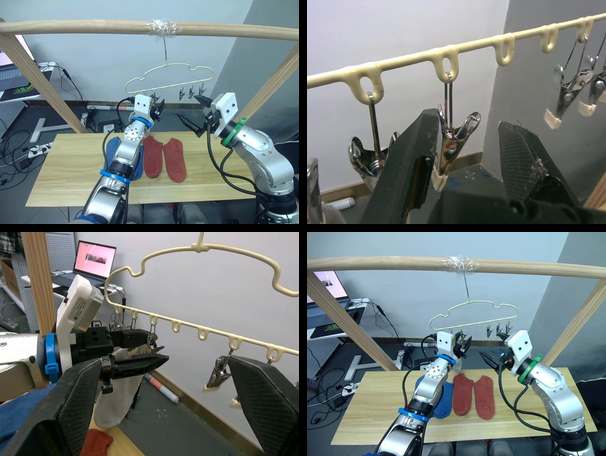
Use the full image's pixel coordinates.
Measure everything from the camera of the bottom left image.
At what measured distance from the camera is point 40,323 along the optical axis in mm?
449

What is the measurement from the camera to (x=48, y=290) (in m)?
0.439

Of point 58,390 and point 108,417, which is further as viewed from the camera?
point 108,417

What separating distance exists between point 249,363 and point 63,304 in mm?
169

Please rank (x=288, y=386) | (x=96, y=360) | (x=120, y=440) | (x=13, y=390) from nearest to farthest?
(x=288, y=386) < (x=96, y=360) < (x=13, y=390) < (x=120, y=440)

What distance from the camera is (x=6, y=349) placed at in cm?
16.0

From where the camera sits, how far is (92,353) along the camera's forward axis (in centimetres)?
18.6

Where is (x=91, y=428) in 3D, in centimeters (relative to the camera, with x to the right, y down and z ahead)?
(-10.9, 16.2, 34.1)

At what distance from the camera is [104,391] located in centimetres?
18.2

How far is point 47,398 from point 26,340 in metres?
0.134

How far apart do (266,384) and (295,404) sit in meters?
0.012

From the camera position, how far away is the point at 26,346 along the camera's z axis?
0.167 metres

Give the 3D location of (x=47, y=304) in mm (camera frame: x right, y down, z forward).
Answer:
(-252, -94, 444)

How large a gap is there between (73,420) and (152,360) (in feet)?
0.479

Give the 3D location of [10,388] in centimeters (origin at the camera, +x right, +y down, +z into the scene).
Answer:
(-12.3, 4.0, 16.0)

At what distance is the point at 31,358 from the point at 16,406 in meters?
0.251

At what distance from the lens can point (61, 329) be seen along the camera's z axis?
0.547 feet

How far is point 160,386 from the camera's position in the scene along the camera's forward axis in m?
1.204

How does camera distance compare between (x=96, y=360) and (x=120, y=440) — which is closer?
(x=96, y=360)

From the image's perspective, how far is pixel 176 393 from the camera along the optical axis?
1.191 m

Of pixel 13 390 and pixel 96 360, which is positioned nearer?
pixel 96 360

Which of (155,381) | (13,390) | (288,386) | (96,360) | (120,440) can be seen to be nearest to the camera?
(288,386)

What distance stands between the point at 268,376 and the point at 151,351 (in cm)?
17.2
